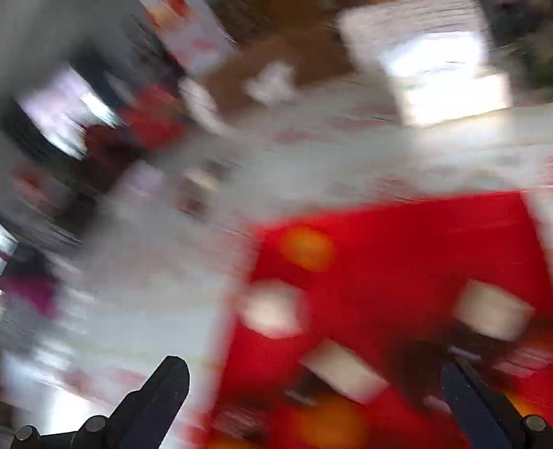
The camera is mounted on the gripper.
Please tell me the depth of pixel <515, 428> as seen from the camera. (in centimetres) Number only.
4.5
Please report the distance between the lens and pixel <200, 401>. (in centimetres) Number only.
21.5
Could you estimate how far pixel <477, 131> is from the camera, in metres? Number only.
0.277
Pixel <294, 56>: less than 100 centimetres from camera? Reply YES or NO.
YES
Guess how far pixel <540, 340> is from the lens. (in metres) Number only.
0.107
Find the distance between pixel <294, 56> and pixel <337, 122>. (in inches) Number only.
17.9
